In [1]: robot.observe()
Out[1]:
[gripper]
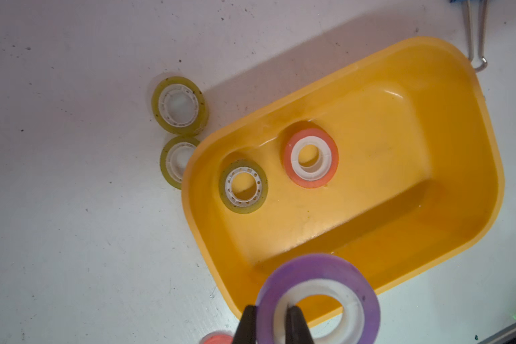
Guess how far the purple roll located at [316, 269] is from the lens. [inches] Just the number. 3.5
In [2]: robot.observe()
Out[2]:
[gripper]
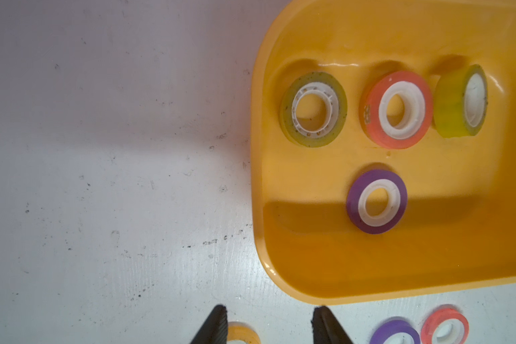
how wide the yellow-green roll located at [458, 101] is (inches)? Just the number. 1.6
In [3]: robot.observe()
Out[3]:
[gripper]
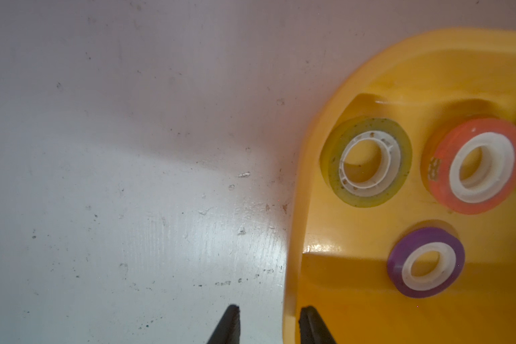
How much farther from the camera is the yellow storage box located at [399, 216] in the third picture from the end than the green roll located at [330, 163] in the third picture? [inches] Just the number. 4.5
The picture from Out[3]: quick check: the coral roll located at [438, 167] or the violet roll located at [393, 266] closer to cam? coral roll
